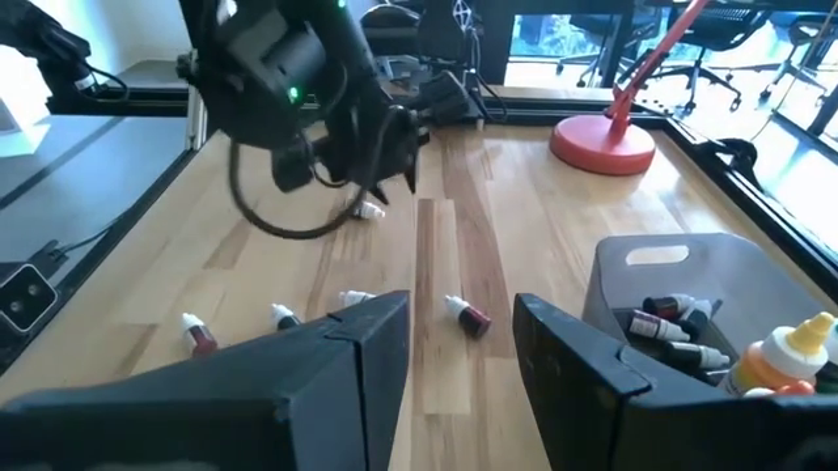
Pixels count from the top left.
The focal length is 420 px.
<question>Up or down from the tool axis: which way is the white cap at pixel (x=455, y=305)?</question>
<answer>Down.</answer>
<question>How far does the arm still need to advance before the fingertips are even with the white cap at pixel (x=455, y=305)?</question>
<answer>Roughly 0.235 m.</answer>
